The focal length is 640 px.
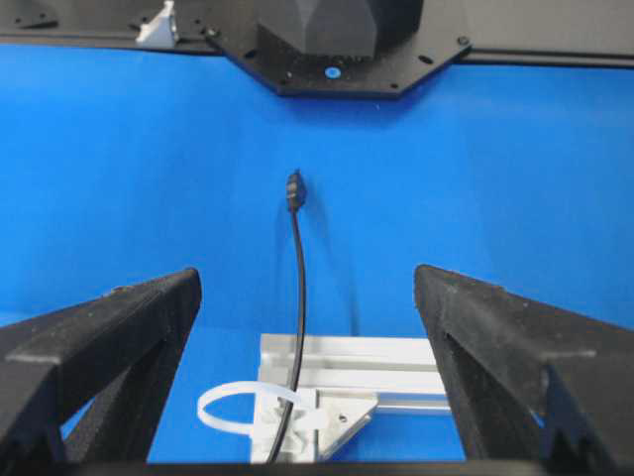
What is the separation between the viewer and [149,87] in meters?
0.489

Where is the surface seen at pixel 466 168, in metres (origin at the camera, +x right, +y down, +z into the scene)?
(0.104, -0.054, 0.438)

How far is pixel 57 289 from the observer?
1.241ft

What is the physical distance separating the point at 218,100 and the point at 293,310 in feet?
0.630

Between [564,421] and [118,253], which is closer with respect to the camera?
[564,421]

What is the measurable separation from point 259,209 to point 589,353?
0.342 meters

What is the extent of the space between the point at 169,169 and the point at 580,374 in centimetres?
38.7

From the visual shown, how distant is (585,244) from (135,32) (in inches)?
15.05

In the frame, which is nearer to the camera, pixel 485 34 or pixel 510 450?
pixel 510 450

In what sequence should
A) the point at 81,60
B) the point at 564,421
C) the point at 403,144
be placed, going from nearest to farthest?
the point at 564,421 → the point at 403,144 → the point at 81,60

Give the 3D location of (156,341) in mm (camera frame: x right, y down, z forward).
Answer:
(-31, 18, 126)

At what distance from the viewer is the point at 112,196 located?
422mm

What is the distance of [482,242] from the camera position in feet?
1.311

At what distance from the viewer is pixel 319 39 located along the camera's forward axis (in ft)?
1.591

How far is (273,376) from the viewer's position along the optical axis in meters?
0.311

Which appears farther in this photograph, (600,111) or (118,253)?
(600,111)

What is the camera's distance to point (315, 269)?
1.270 ft

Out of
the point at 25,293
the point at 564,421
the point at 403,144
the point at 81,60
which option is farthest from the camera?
the point at 81,60

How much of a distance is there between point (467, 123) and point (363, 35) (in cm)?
10.3

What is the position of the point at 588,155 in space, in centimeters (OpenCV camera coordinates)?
(19.1, -6.4, 44.6)

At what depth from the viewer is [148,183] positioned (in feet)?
1.410

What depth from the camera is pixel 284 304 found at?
1.221 ft
